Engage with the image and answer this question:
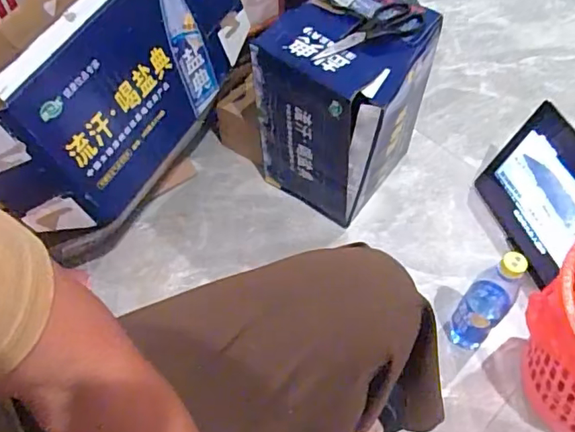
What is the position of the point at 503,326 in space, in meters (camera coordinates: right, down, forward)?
(0.349, 0.179, 0.848)

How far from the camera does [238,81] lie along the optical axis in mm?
1036

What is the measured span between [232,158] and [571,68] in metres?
0.879

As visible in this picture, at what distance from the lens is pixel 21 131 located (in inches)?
25.49

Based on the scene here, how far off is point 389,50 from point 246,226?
16.31 inches

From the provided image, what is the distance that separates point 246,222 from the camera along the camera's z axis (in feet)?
3.297

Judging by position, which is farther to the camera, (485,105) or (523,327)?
(485,105)

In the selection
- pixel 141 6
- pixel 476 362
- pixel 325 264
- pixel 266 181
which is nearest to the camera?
pixel 325 264

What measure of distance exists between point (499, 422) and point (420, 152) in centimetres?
55.3

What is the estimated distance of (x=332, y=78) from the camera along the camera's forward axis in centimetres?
76.4

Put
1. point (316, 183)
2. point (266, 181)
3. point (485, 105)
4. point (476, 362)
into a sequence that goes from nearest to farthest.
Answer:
point (476, 362), point (316, 183), point (266, 181), point (485, 105)

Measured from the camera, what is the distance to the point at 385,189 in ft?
3.422

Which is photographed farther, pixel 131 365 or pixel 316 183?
pixel 316 183

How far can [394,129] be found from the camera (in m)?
0.881

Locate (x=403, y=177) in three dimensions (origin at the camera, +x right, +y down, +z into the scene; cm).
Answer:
(23.7, -7.8, 106.9)

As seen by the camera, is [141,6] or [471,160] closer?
[141,6]

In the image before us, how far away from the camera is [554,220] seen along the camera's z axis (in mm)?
902

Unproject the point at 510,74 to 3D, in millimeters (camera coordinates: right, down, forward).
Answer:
(548, -348, 1276)

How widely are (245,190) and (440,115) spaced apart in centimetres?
48.2

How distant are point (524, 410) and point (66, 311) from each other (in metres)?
0.740

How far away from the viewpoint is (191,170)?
1.089 metres

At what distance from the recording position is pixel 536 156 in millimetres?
922

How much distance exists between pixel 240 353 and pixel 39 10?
0.583m
